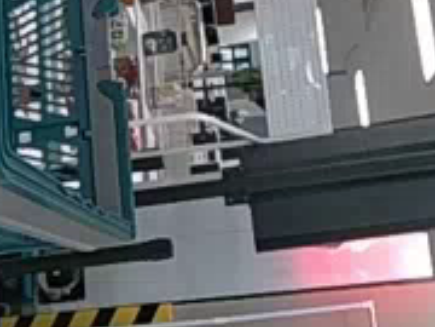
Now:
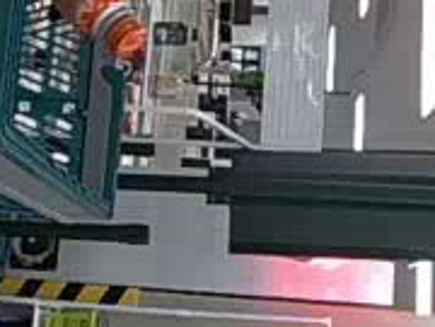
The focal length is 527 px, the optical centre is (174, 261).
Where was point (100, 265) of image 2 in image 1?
[128, 286]
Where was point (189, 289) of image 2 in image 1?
[221, 295]
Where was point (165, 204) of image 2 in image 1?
[184, 214]
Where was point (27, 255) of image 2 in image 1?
[54, 288]
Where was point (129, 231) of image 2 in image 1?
[152, 247]
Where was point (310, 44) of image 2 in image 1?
[301, 30]
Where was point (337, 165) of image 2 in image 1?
[352, 144]
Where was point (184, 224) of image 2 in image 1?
[207, 230]
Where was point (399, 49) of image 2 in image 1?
[390, 18]
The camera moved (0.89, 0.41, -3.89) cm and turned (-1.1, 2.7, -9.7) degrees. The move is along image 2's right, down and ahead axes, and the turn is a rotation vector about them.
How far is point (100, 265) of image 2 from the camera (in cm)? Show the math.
Same point in image 1: (128, 286)
Lens distortion: small
Without the rotation = (128, 286) rotated by (1.1, -2.7, 9.7) degrees = (100, 266)
Shift in y = 266 - 265 = 1 px, too small to triangulate
Depth ≈ 241.2 cm
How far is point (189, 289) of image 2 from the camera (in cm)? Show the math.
Same point in image 1: (221, 295)
Lens distortion: small
Without the rotation = (221, 295) rotated by (1.1, -2.7, 9.7) degrees = (191, 290)
Shift in x = 191 - 189 = 2 px, too small to triangulate
Depth ≈ 234.4 cm
